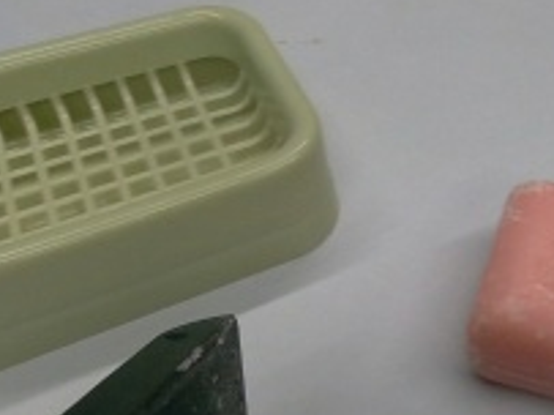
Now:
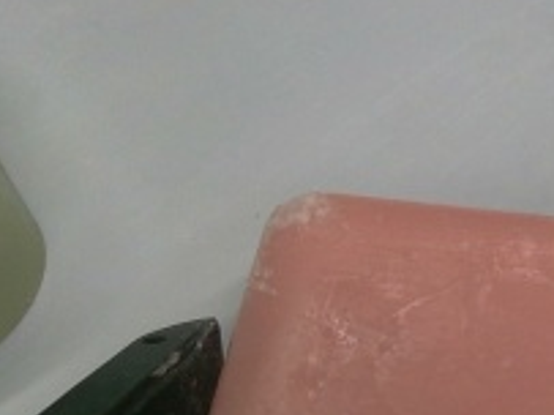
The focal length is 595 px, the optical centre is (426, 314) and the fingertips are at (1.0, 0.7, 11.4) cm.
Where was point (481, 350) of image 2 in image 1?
out of view
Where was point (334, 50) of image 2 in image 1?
[520, 117]
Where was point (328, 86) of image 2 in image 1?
[517, 137]
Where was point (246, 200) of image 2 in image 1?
[466, 195]
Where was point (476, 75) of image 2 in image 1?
out of view
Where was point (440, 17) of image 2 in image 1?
out of view
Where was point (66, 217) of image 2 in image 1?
[350, 190]
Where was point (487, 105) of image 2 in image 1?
out of view
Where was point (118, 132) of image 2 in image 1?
[383, 145]
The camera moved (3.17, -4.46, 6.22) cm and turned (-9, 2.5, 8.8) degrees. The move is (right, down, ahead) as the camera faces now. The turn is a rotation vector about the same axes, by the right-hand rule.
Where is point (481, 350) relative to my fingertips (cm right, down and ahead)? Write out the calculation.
Match in image 1: out of view, so can't triangulate
Estimated depth ~ 7.0 cm
Right of the camera = (x - centre x) * depth / focal length = (481 - 426) * 7.0 / 595 = 0.6 cm
Down from the camera = (y - centre y) * depth / focal length = (350 - 314) * 7.0 / 595 = 0.4 cm
Offset = (right, down, depth) - fingertips = (0.6, 0.4, 7.0) - (1.0, 0.7, 11.4) = (-0.4, -0.3, -4.4) cm
Between the fingers? maybe
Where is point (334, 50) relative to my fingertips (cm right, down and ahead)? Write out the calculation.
Match in image 1: (520, 117)
Lens distortion: small
With the camera's turn undone = (520, 117) rotated by (9, -2.5, -8.8) degrees = (459, -3)
Parallax in x = 459 - 334 = 125 px
Pixels from centre = 459 - 426 = 33 px
Depth = (focal length * move right - pixels from centre * move ahead) / parallax = (595 * 3.17 - 33 * 6.22) / 125 = (1886.15 - 205.26) / 125 = 1680.89 / 125 = 13.4 cm
Right of the camera = (x - centre x) * depth / focal length = (334 - 426) * 13.4 / 595 = -2.1 cm
Down from the camera = (y - centre y) * depth / focal length = (50 - 314) * 13.4 / 595 = -5.9 cm
Offset = (right, down, depth) - fingertips = (-2.1, -5.9, 13.4) - (1.0, 0.7, 11.4) = (-3.1, -6.6, 2.0) cm
Between the fingers? no
